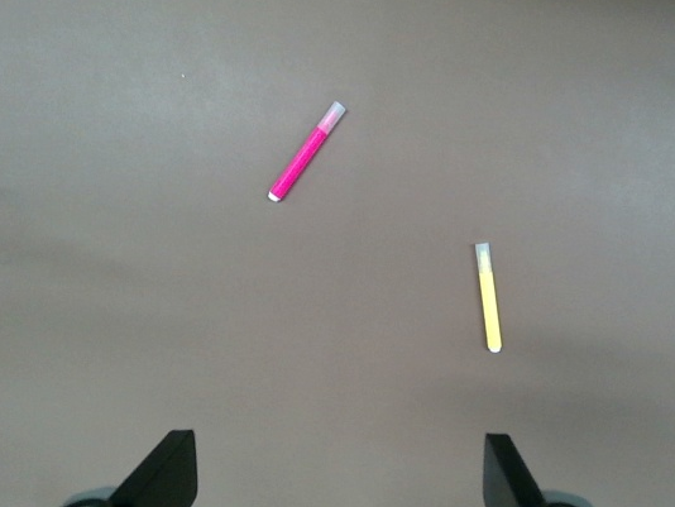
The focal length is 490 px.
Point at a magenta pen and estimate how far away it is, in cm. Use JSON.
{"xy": [306, 152], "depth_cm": 55.8}
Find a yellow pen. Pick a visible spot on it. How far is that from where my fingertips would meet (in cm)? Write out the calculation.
Where the fingertips would meet: at (345, 445), depth ≈ 16.4 cm
Yellow pen: at (488, 296), depth ≈ 58.1 cm
Forward = object depth - fingertip depth = 58.1 - 16.4 = 41.7 cm
Right of the fingertips ≈ 14.3 cm
Down from the fingertips ≈ -2.5 cm
Distance = √(forward² + right² + down²) = √(41.7² + 14.3² + (-2.5)²) = 44.2 cm
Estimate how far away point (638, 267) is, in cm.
57.4
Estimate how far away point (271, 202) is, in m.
0.573
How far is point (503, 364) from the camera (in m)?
0.597
